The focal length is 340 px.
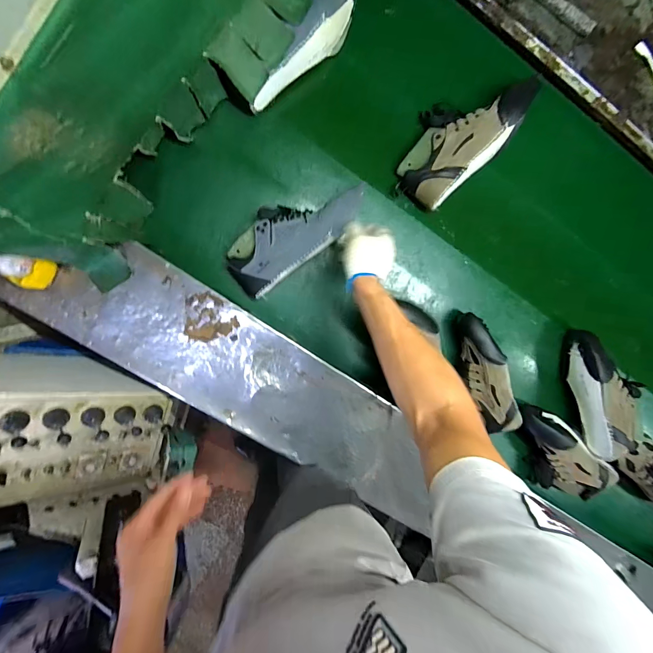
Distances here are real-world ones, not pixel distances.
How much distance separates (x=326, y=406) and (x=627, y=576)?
88.0 centimetres

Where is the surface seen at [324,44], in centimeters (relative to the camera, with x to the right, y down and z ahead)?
(-0.4, -54.1, 64.7)

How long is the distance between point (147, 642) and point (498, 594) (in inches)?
15.34

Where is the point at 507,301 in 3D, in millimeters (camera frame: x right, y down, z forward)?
(431, -59, 807)

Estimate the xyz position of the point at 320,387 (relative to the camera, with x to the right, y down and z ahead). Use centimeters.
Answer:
(-1.3, 13.1, 74.0)

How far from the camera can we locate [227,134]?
68.6 cm

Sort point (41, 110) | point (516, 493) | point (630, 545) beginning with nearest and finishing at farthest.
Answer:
point (516, 493) → point (41, 110) → point (630, 545)

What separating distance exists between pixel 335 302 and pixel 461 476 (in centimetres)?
51.9

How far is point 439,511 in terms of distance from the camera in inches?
11.39

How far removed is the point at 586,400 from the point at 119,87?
3.496 ft

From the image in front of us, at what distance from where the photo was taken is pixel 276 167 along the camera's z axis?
2.357 ft

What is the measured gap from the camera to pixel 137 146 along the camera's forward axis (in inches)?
23.89

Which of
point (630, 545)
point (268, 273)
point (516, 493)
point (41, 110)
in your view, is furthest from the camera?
point (630, 545)

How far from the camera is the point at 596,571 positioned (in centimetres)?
20.3

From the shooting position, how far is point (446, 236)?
76.7cm

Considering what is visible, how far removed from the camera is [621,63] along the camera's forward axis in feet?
2.272

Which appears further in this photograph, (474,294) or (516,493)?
(474,294)

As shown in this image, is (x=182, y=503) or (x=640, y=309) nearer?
(x=182, y=503)

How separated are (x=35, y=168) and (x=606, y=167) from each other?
3.772ft

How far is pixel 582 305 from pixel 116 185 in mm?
1068

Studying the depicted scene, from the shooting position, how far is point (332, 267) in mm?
751

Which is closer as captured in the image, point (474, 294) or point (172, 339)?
point (172, 339)

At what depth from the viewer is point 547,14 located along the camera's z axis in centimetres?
66.7
